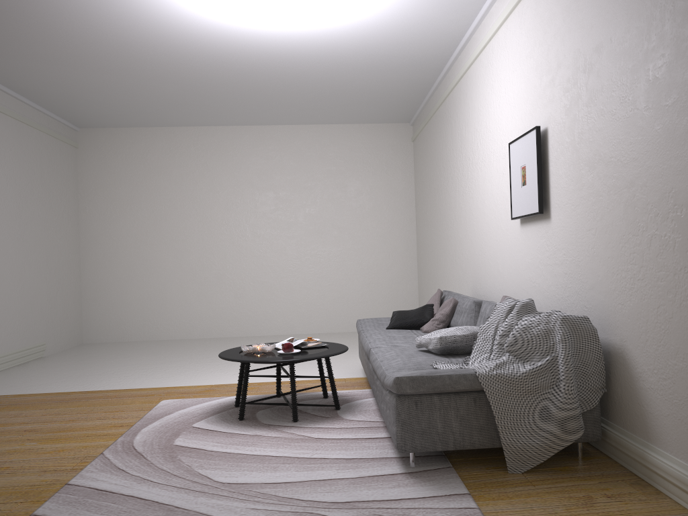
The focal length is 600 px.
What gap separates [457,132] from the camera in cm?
633

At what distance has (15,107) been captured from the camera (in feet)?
23.3

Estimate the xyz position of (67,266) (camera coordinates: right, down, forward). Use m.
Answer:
(-4.25, 0.11, 8.42)

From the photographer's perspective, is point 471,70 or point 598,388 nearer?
point 598,388

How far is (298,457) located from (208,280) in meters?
6.16

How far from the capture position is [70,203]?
338 inches

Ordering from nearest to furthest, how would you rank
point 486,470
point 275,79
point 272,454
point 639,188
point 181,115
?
point 639,188 → point 486,470 → point 272,454 → point 275,79 → point 181,115

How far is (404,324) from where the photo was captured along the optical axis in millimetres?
5248

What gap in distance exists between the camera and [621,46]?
2.91 meters

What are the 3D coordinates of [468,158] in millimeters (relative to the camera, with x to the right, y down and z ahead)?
(1001, -998, 5915)

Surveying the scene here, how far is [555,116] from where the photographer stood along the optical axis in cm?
374

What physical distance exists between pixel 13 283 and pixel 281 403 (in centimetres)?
438

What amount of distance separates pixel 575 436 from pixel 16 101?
23.8 feet

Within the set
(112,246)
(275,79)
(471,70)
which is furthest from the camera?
(112,246)

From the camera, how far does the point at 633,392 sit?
290 cm

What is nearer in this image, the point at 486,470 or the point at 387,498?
the point at 387,498

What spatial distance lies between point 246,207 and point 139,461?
6.13 metres

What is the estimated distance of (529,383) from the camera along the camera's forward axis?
117 inches

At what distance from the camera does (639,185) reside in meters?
2.79

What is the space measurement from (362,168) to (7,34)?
5.05 m

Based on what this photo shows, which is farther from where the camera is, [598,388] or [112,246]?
[112,246]

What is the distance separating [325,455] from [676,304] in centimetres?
193

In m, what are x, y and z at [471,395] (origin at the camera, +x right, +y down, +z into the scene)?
(0.53, 0.69, 3.02)
